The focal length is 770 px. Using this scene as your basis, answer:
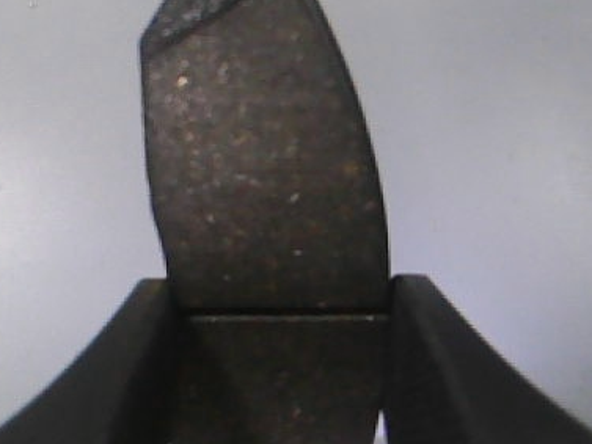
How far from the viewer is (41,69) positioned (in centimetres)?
113.5

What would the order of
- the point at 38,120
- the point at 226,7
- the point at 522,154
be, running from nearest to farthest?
the point at 226,7, the point at 38,120, the point at 522,154

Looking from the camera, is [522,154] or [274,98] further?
[522,154]

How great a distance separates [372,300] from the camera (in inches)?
4.74

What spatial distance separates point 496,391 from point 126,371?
0.042 meters

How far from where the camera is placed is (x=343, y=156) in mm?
113

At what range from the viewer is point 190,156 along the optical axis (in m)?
0.114

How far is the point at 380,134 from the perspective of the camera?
1.199 meters

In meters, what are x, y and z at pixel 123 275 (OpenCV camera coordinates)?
(-0.236, 0.072, 1.074)

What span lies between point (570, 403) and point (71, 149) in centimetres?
78.8

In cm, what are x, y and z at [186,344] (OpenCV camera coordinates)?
(-1.7, 1.9, 12.4)

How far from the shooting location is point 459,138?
121.9cm

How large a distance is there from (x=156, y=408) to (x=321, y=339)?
1.07 inches

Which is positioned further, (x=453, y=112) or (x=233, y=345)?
(x=453, y=112)

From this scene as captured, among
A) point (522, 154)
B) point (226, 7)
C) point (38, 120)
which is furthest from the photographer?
point (522, 154)

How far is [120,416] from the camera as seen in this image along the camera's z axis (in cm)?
8.4

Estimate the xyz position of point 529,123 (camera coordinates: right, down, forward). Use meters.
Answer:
(0.375, -0.159, 1.244)

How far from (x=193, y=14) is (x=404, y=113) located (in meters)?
1.132

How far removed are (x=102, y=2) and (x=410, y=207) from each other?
0.571 meters

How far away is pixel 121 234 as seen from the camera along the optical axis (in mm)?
1085

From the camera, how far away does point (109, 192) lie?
1097 mm

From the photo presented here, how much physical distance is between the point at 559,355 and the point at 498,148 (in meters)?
0.319
